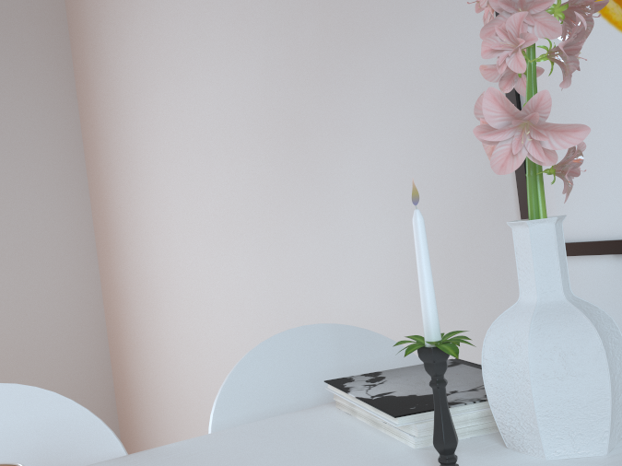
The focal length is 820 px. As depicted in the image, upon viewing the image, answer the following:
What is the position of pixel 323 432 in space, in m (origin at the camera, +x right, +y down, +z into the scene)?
(0.02, 0.25, 1.04)

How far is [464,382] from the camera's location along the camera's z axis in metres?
1.05

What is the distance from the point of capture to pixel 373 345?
1.37m

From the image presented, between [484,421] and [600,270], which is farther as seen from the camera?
[600,270]

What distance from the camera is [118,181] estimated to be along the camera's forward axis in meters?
3.00

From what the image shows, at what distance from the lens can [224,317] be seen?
2.39 meters

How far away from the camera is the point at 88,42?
310 cm

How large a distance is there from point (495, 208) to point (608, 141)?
261mm

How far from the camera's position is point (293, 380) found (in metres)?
1.29

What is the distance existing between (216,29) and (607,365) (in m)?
1.67

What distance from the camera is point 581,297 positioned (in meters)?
1.33

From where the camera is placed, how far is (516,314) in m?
0.87

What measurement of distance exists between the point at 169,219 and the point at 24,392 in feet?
5.12

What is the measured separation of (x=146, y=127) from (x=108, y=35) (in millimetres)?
455

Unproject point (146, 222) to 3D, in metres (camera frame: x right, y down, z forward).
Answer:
(-0.58, -0.04, 2.81)

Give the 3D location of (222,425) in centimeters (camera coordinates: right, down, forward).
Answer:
(-13, 28, 120)

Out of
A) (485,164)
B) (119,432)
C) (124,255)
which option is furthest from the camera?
(119,432)

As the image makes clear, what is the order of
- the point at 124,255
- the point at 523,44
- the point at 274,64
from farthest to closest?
the point at 124,255 > the point at 274,64 > the point at 523,44

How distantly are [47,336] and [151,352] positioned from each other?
0.54 metres

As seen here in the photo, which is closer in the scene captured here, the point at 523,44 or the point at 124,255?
the point at 523,44

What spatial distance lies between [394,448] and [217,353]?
157cm

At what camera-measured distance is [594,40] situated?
1244mm

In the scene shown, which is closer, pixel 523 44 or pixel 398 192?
pixel 523 44
